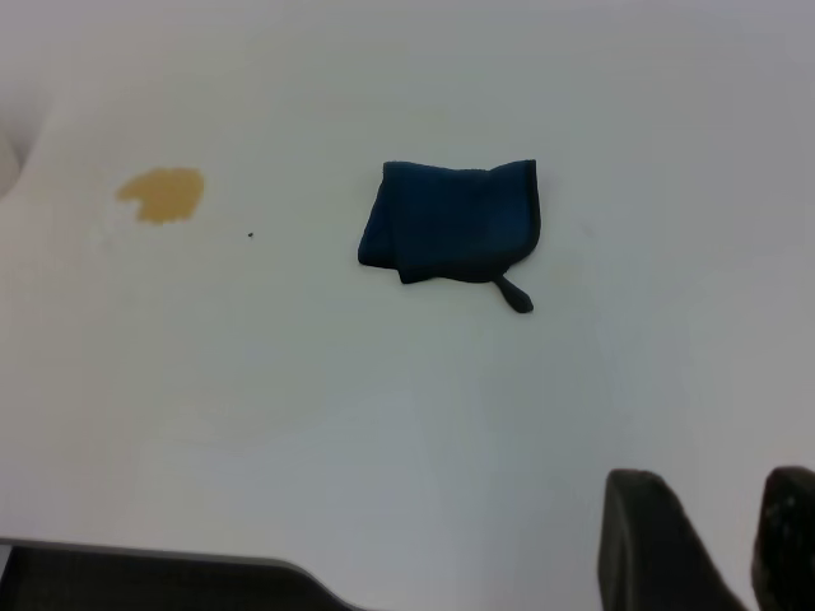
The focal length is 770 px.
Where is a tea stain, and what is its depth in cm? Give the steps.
Position in the image: (161, 194)
Opposite edges: (116, 196), (201, 196)
Size in the image = 201 − 116 = 85 px
Actual size ≈ 7.1 cm
Depth = focal length × actual size / size in the image = 770 × 7.1 / 85 = 64.3 cm
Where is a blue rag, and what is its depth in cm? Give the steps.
Position in the image: (452, 219)
Opposite edges: (368, 221), (538, 237)
Size in the image = √((538 − 368)² + (237 − 221)²) = 171 px
Actual size ≈ 12.8 cm
Depth = focal length × actual size / size in the image = 770 × 12.8 / 171 = 57.6 cm
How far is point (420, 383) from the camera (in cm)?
52.6
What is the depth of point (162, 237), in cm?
61.2
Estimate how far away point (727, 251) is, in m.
0.573
